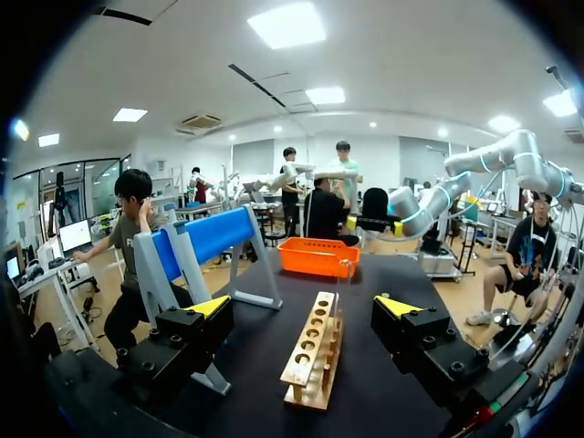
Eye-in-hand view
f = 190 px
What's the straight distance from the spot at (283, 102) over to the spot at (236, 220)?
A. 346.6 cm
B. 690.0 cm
A
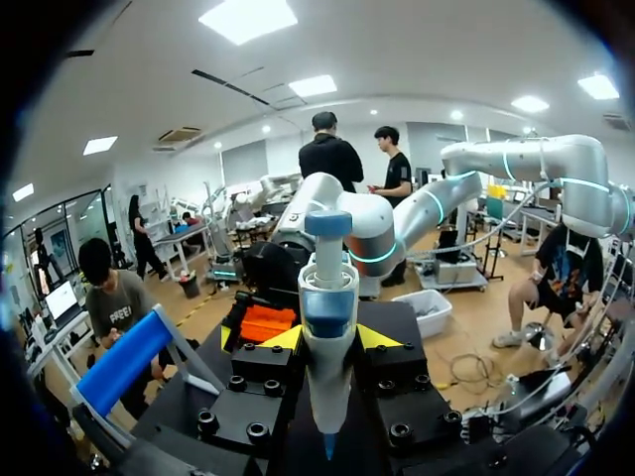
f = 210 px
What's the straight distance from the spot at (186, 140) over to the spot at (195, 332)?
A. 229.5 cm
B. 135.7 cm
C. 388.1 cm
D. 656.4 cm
C
